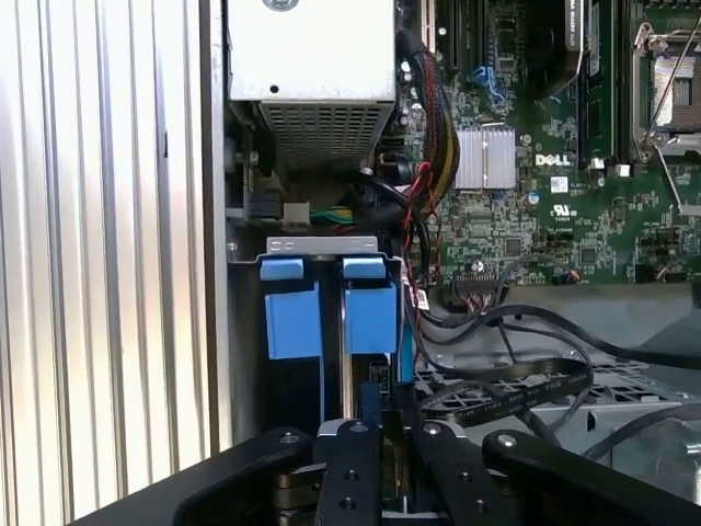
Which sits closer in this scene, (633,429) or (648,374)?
(633,429)

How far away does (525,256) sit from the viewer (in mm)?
312

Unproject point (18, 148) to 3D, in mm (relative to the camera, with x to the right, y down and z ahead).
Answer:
(-237, -86, 307)

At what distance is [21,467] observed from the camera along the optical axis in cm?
31.1

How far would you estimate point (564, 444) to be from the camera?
0.791 ft

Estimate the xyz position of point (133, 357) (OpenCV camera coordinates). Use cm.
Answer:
(-16.0, 6.6, 31.8)

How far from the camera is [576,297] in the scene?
13.24 inches

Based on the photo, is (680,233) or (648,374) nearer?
(648,374)

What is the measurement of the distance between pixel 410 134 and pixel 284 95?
16.5cm

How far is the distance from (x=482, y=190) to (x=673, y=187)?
0.15m

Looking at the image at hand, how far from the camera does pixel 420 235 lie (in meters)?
0.24

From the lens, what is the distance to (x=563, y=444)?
241 mm

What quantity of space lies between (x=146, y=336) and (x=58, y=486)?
125 mm

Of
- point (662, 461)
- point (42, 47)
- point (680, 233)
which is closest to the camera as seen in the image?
point (662, 461)

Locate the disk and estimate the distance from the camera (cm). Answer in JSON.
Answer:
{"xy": [372, 311], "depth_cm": 17.4}

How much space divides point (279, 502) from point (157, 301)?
257mm

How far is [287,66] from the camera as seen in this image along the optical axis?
16.0 cm

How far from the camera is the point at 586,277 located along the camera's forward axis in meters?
0.33
